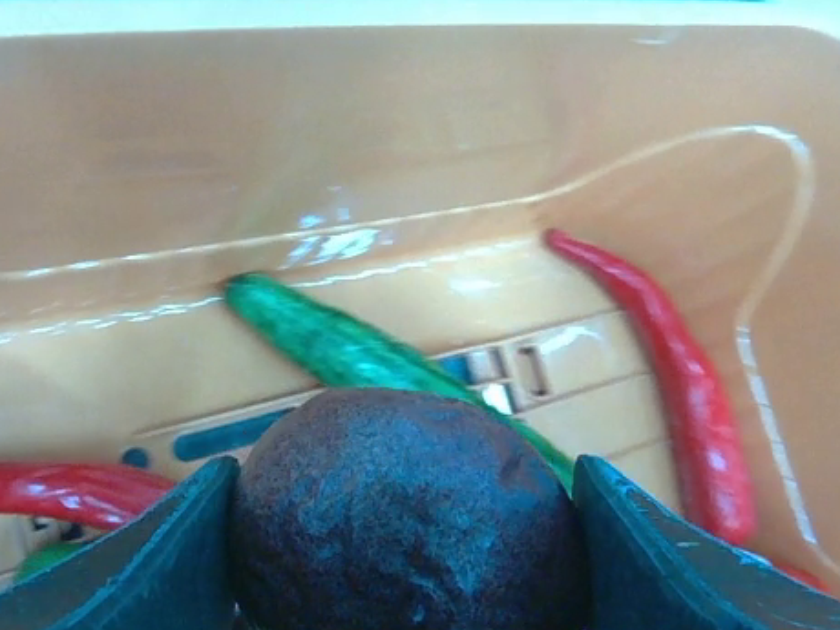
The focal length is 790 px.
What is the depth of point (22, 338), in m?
0.26
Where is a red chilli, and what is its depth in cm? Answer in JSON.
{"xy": [700, 413], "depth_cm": 34.5}
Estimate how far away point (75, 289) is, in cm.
24.7
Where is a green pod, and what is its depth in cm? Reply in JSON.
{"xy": [340, 347], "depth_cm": 27.6}
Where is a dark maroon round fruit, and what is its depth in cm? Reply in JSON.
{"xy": [409, 568], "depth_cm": 10.9}
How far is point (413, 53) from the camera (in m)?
0.18
